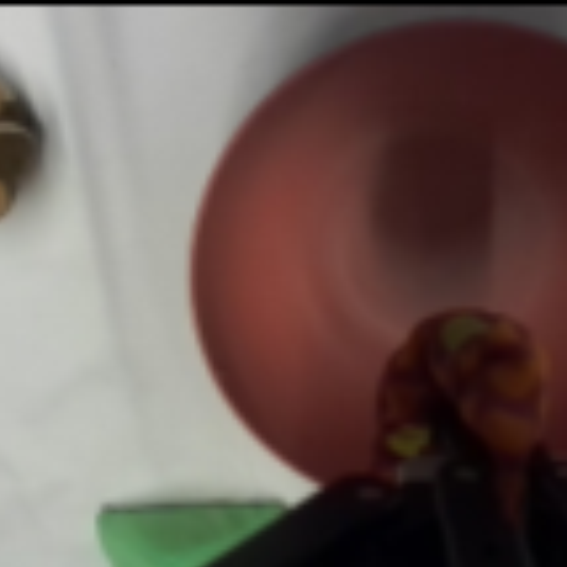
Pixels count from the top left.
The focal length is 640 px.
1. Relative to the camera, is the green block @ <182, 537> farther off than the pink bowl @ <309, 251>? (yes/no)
Yes.
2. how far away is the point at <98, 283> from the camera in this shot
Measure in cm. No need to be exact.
~30 centimetres.
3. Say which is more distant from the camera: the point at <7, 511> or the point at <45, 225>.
The point at <7, 511>.
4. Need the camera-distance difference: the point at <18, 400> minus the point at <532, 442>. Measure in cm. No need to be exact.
~20 centimetres.
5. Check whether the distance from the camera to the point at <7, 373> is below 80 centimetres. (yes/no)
Yes.
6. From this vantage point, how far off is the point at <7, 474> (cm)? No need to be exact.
~34 centimetres.
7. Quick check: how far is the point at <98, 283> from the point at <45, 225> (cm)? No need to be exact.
~3 centimetres.
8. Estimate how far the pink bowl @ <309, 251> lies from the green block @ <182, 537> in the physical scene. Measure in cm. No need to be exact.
~16 centimetres.
